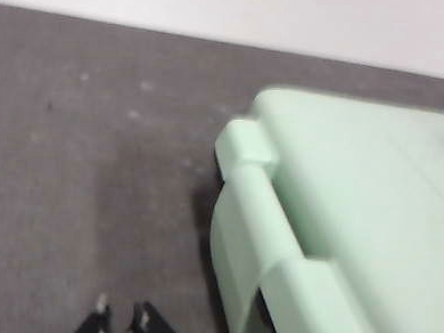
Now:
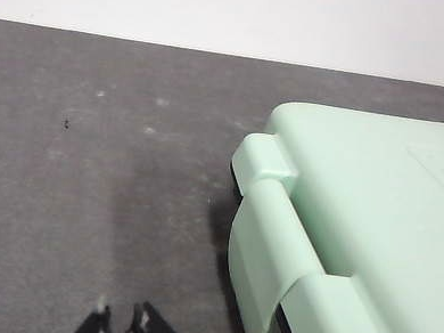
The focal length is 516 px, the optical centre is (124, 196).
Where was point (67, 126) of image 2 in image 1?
[50, 109]
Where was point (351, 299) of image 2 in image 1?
[328, 281]
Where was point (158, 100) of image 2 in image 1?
[142, 84]
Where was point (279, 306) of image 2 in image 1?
[259, 289]
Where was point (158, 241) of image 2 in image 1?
[141, 225]
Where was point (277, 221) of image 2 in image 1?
[258, 206]
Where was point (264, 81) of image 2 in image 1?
[249, 67]
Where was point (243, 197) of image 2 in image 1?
[224, 182]
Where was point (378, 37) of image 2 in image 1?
[362, 24]
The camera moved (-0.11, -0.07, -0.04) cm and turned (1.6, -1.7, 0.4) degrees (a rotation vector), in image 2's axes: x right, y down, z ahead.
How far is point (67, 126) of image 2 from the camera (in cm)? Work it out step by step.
Match in image 1: (50, 109)
Lens distortion: small
Without the rotation = (50, 109) rotated by (-1.6, 1.7, -0.4) degrees = (65, 125)
Shift in x = 65 - 67 = -2 px, too small to triangulate
Depth by eye ≈ 44.9 cm
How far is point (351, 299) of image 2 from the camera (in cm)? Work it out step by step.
Match in image 1: (328, 281)
Lens distortion: small
Without the rotation = (328, 281) rotated by (-1.6, 1.7, -0.4) degrees = (348, 296)
Shift in x = 348 - 351 = -3 px, too small to triangulate
Depth by eye ≈ 19.9 cm
